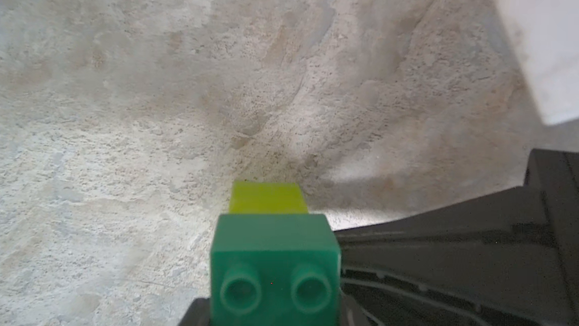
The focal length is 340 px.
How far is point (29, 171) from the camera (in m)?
0.147
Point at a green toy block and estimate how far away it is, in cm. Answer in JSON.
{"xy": [276, 254], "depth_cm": 7.8}
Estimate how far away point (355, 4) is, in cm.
14.1
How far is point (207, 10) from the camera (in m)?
0.138
